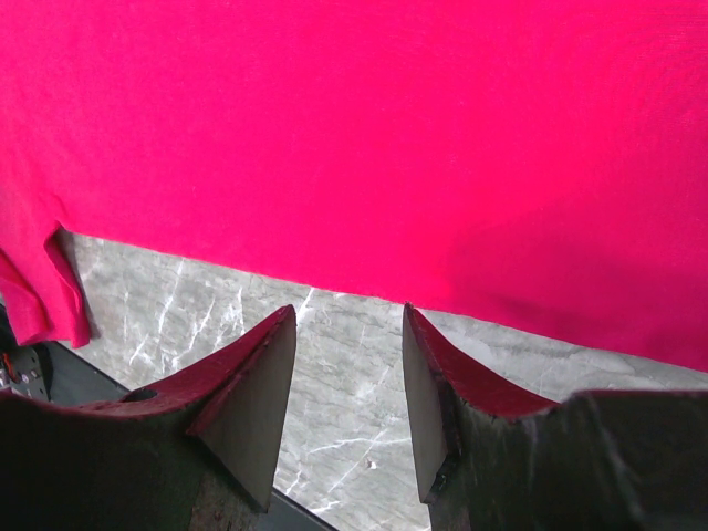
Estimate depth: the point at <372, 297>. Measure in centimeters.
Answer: Its depth is about 20.2cm.
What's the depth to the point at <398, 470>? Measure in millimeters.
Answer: It's 233mm away.
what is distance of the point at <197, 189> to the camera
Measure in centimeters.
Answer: Depth: 23.2cm.
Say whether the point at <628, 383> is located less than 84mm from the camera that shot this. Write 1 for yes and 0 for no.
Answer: 0
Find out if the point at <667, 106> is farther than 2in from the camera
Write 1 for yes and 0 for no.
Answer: 1
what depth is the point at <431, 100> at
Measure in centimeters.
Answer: Roughly 15.7cm.
